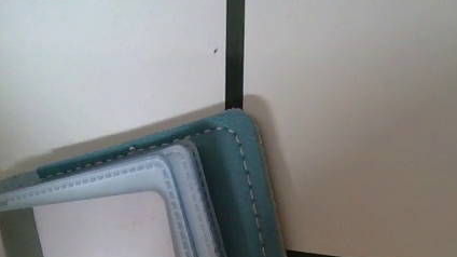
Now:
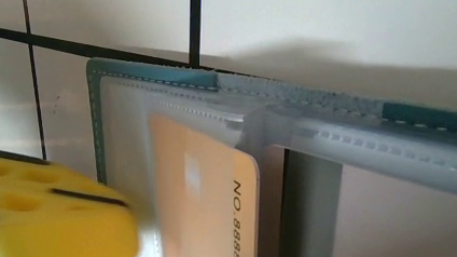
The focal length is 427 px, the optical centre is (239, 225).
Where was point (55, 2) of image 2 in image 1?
out of view
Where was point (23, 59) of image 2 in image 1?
out of view
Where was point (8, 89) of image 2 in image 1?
out of view
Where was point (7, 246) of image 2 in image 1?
out of view
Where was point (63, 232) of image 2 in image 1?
out of view
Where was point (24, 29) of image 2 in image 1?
out of view
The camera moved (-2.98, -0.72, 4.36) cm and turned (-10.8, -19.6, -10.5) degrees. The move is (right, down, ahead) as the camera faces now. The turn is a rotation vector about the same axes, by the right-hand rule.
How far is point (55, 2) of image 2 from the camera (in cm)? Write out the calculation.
In image 1: out of view, so can't triangulate
Depth ≈ 14.4 cm
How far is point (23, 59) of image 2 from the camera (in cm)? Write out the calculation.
In image 1: out of view, so can't triangulate
Depth ≈ 17.5 cm
